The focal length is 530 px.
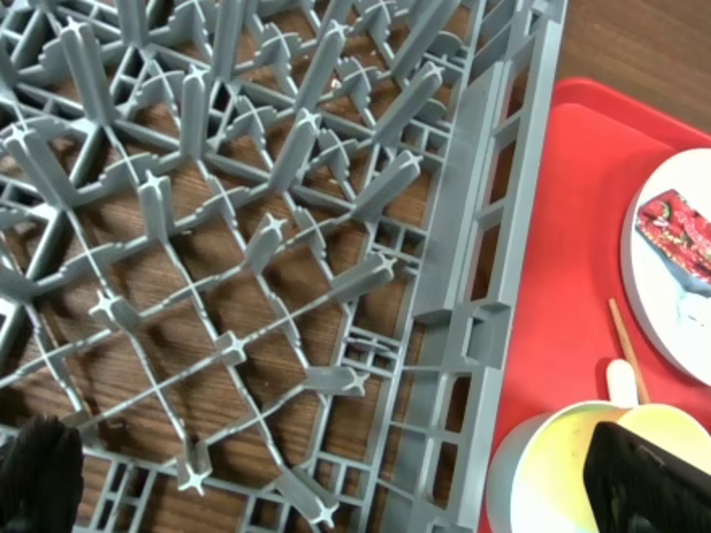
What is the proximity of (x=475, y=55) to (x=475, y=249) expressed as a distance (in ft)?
0.51

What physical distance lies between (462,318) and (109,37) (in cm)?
25.2

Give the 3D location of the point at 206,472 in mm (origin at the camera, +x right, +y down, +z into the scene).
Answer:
(-70, 96, 240)

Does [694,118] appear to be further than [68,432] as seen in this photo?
Yes

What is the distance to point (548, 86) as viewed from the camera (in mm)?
273

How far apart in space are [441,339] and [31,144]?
0.21m

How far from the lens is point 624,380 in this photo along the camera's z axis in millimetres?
360

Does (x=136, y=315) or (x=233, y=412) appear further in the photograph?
(x=233, y=412)

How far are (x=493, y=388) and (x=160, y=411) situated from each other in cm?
17.0

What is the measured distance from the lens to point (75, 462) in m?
0.09

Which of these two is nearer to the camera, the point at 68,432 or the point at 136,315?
the point at 68,432

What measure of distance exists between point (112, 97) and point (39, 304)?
4.47 inches

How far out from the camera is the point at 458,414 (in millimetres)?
269

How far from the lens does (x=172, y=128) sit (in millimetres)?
299

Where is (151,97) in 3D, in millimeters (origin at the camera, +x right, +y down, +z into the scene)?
(-115, -95, 289)

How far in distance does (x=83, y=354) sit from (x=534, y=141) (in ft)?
0.83

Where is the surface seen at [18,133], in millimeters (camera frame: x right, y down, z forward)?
(-129, -51, 194)

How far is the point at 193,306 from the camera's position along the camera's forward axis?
0.943 ft

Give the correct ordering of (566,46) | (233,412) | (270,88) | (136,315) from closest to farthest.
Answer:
(136,315) → (233,412) → (270,88) → (566,46)

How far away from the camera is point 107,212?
0.28 meters

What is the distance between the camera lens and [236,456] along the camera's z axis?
278 millimetres

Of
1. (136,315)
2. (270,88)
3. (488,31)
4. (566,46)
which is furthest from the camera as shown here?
(566,46)

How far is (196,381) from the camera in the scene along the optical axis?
28.0 centimetres
